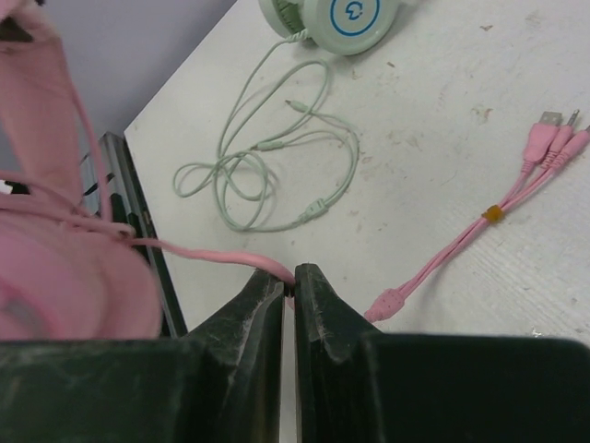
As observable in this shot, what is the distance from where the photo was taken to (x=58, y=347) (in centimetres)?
3.3

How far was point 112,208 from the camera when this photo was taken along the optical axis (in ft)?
1.992

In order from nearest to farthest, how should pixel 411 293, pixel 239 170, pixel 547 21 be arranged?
pixel 411 293 < pixel 547 21 < pixel 239 170

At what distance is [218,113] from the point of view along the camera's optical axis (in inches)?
22.36

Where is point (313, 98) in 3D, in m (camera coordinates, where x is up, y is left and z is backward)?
(0.142, -0.022, -0.461)

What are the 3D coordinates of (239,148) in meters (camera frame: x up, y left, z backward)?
(0.093, 0.070, -0.507)

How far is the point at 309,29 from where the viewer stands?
1.344 ft

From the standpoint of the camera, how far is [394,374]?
0.105 ft

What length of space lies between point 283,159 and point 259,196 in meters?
0.050

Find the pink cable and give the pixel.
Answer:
(214, 254)

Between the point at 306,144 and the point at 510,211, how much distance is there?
0.728ft

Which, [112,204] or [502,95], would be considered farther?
[112,204]

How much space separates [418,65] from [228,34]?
14.90 inches

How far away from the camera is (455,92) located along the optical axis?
353mm

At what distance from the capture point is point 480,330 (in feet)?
0.877

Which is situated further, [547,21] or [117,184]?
[117,184]

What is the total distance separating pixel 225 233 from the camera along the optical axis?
0.457 meters
